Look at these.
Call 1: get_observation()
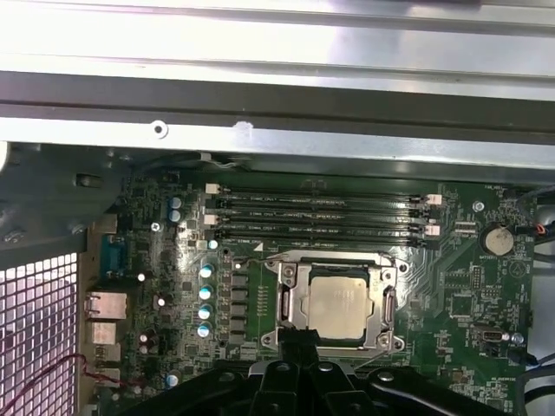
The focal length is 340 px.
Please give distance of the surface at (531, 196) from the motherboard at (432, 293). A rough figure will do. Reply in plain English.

A string stretched from the surface at (531, 196) to the motherboard at (432, 293) would measure 10 cm.

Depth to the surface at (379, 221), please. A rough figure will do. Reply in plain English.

Seen from the camera, the surface at (379, 221) lies at a depth of 24 cm.

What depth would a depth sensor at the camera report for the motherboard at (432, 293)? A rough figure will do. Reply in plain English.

Looking through the camera, the motherboard at (432, 293) is about 25 cm away.

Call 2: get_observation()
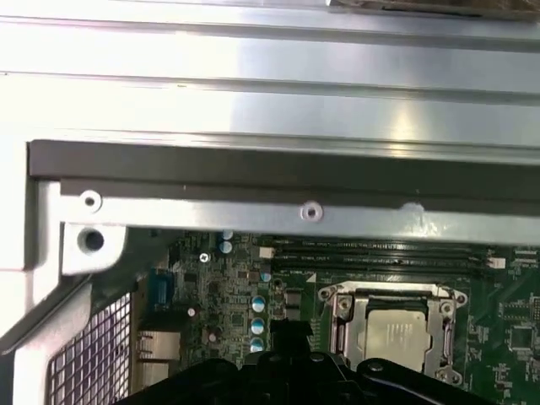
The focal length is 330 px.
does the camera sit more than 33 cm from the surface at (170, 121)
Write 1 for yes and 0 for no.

0

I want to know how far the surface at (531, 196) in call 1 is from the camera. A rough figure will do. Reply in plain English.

The surface at (531, 196) in call 1 appears at a camera distance of 25 cm.

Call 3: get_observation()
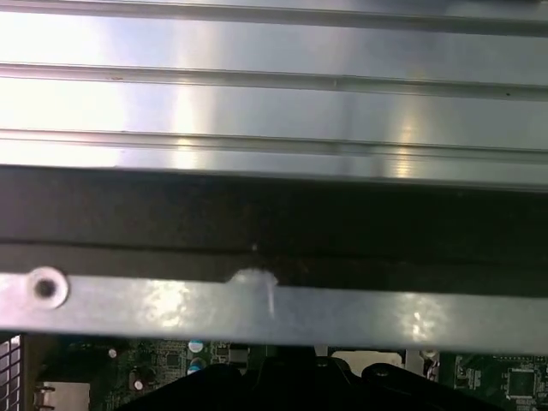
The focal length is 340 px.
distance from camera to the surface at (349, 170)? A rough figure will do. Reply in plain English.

Seen from the camera, the surface at (349, 170) lies at a depth of 22 cm.

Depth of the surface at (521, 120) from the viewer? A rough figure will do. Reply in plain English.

The surface at (521, 120) appears at a camera distance of 21 cm.

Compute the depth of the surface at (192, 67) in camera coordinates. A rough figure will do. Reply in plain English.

The surface at (192, 67) lies at roughly 21 cm from the camera.

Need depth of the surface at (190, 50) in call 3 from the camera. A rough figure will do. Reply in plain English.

In camera coordinates, the surface at (190, 50) in call 3 has a depth of 21 cm.

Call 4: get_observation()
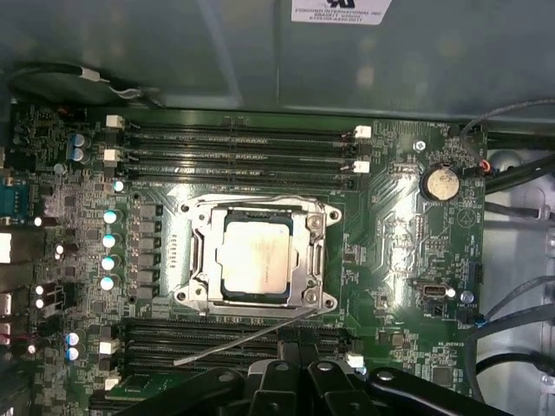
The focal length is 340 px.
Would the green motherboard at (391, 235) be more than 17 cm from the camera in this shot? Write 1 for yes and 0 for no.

1

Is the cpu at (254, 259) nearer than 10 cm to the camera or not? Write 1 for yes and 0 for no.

0

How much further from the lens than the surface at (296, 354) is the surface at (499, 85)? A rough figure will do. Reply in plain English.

The front-to-back separation from the surface at (296, 354) back to the surface at (499, 85) is 3 cm.

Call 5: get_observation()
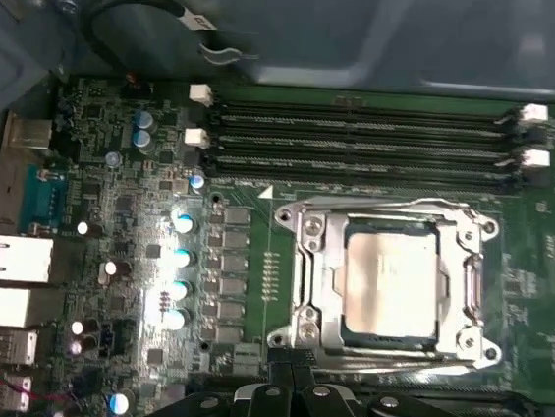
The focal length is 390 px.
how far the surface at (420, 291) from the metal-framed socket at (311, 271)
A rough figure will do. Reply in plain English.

Taking depth into account, the surface at (420, 291) and the metal-framed socket at (311, 271) are 5 cm apart.

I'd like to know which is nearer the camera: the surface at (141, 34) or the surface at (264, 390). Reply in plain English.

For the surface at (141, 34) versus the surface at (264, 390), closer to the camera is the surface at (264, 390).

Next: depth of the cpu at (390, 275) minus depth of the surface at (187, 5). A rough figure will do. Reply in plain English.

In this image, the cpu at (390, 275) is behind the surface at (187, 5) by roughly 3 cm.

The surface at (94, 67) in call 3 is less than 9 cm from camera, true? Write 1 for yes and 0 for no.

0

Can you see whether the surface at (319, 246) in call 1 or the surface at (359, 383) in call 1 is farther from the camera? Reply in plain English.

Looking at the surface at (319, 246) in call 1 and the surface at (359, 383) in call 1, the one further back is the surface at (319, 246) in call 1.

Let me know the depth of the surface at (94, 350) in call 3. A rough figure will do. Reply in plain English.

The surface at (94, 350) in call 3 has a depth from the camera of 19 cm.

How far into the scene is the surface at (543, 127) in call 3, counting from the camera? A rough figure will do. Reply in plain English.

The surface at (543, 127) in call 3 lies at roughly 22 cm from the camera.

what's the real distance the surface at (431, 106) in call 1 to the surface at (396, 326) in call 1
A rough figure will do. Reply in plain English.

The distance separating the surface at (431, 106) in call 1 and the surface at (396, 326) in call 1 is roughly 20 cm.

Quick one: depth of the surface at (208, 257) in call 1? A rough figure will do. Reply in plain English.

The surface at (208, 257) in call 1 sits 25 cm from the camera.

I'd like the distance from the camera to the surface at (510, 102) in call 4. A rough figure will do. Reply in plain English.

The surface at (510, 102) in call 4 sits 19 cm from the camera.

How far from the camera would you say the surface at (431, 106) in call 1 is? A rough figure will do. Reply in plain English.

Looking through the camera, the surface at (431, 106) in call 1 is about 9 cm away.

